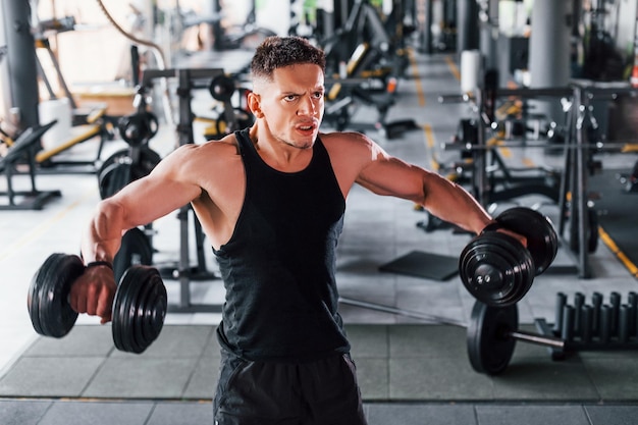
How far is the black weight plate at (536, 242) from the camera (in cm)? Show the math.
Endpoints: (505, 210), (548, 267)
Actual size ~ 17.6 cm
Size in pixels = sqrt((548 - 505)**2 + (267 - 210)**2) = 71 px
Focal length ~ 850 px
Depth = focal length * actual size / size in pixels = 850 * 17.6 / 71 = 210.7 cm
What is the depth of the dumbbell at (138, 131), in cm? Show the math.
Endpoints: (117, 126), (158, 126)
Actual size ~ 22.5 cm
Size in pixels = 158 - 117 = 41 px
Depth = focal length * actual size / size in pixels = 850 * 22.5 / 41 = 466.5 cm
